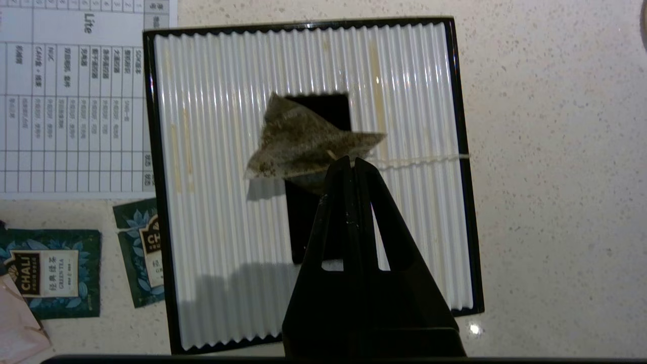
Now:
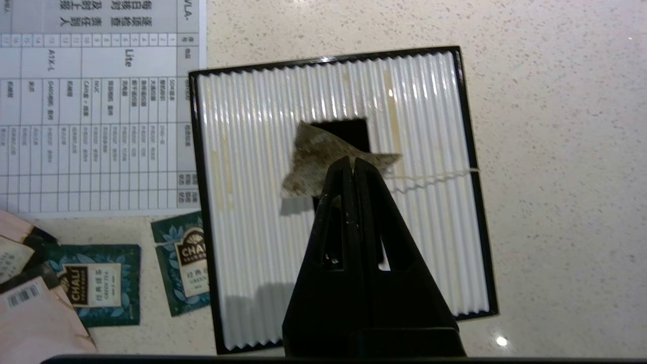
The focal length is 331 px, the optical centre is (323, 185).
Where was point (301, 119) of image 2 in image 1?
[274, 91]
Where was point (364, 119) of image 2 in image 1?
[345, 95]
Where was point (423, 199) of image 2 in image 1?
[407, 184]
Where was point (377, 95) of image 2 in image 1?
[361, 69]
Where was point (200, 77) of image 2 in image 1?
[157, 38]
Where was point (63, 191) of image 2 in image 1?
[12, 169]
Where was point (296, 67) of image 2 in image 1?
[270, 32]
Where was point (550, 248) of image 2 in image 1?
[531, 241]
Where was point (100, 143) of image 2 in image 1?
[55, 118]
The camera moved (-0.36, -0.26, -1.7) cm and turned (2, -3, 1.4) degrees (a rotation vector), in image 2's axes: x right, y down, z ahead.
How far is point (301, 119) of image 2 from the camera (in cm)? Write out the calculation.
In image 1: (274, 91)
Lens distortion: small
With the camera's turn undone = (274, 91) rotated by (-2, 3, -1.4) degrees = (290, 105)
Disparity in y = 105 - 119 = -14 px
Pixels from centre = 105 - 185 = -80 px
Depth = (focal length × move down - pixels from centre × move ahead) / disparity = (331 × (-0.26) - (-80) × (-1.7)) / (-14) = (-86.06 - 136) / (-14) = -222.06 / (-14) = 15.9 cm
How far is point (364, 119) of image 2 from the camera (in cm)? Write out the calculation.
In image 1: (345, 95)
Lens distortion: small
With the camera's turn undone = (345, 95) rotated by (-2, 3, -1.4) degrees = (360, 106)
Disparity in y = 106 - 119 = -13 px
Pixels from centre = 106 - 185 = -79 px
Depth = (focal length × move down - pixels from centre × move ahead) / disparity = (331 × (-0.26) - (-79) × (-1.7)) / (-13) = (-86.06 - 134.3) / (-13) = -220.36 / (-13) = 17.0 cm
